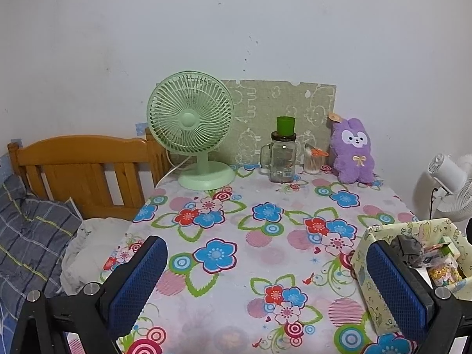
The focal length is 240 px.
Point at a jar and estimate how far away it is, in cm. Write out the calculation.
Pixel: (282, 158)
Edges: (276, 182), (282, 116)
Apparent size = √((282 − 276)² + (182 − 116)²) = 66 px
Physical size ≈ 19.0 cm
Depth = focal length × physical size / apparent size = 240 × 19.0 / 66 = 69.1 cm
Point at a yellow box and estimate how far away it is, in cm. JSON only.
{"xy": [374, 303], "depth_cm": 28.3}
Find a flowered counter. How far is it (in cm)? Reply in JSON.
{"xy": [247, 248], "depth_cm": 44.8}
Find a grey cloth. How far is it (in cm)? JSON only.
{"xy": [407, 246], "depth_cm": 31.9}
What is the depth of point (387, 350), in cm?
23.3
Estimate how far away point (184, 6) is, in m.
0.601
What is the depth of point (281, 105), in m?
0.756
